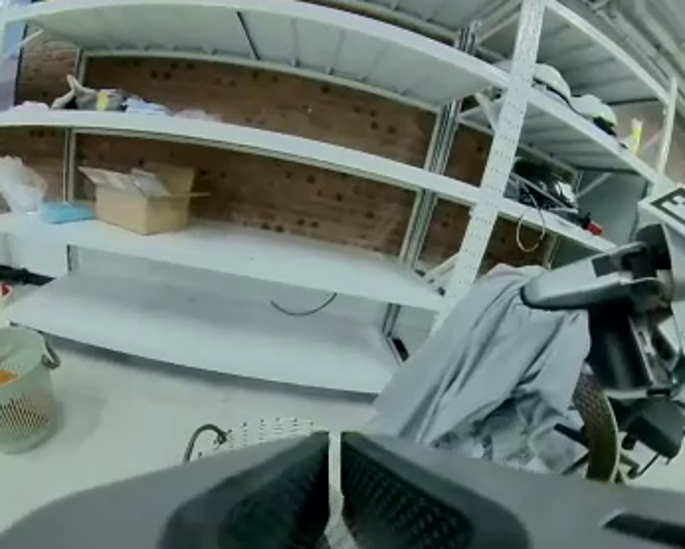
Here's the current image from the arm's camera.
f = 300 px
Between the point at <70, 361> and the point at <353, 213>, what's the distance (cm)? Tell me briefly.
Measured point to point, the point at <70, 361> and the point at <353, 213> are 159.3 cm apart.
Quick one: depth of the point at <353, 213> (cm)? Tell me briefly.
The point at <353, 213> is at a depth of 163.8 cm.
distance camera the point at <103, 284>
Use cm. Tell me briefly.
The distance between the lens and the point at <103, 284> is 137.2 cm.
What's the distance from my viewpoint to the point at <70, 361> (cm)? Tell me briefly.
Seen from the camera, the point at <70, 361> lies at a depth of 101.3 cm.
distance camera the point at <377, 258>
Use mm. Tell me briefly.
The point at <377, 258> is at a depth of 1498 mm.
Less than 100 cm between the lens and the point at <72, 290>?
No.
